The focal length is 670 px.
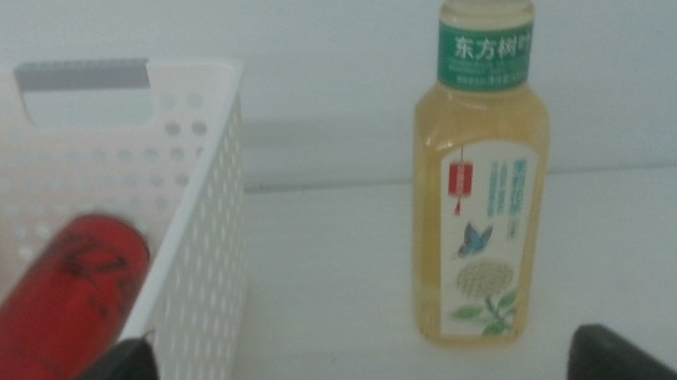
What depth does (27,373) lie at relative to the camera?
0.272 metres

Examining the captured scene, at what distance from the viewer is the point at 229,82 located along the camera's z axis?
35.3 centimetres

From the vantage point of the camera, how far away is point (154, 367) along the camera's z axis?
11.7 cm

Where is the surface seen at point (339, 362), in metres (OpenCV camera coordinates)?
(0.000, 0.095, 0.363)

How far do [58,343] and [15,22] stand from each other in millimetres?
257

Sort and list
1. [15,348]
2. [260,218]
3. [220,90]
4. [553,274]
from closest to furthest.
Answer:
1. [15,348]
2. [220,90]
3. [553,274]
4. [260,218]

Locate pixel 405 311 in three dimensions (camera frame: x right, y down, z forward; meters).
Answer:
(0.040, 0.073, 0.399)

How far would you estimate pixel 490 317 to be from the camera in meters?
0.346

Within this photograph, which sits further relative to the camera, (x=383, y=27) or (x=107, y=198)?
(x=383, y=27)

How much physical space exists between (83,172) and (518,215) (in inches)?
9.74

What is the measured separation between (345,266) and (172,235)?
9.02 inches

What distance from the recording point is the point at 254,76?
477mm

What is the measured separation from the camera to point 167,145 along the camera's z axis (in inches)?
15.17

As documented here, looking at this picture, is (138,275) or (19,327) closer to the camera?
(19,327)

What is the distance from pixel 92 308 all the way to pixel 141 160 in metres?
0.101

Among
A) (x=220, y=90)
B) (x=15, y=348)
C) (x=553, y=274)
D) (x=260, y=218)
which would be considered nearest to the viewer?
(x=15, y=348)

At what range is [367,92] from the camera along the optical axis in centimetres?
48.6

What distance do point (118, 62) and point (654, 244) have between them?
35.3cm

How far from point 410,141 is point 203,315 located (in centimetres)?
27.9

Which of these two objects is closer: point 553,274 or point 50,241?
point 50,241

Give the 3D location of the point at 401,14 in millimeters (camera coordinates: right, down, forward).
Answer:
(42, -119, 457)

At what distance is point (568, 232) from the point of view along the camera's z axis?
1.510ft

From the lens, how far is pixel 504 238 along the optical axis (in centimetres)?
31.9
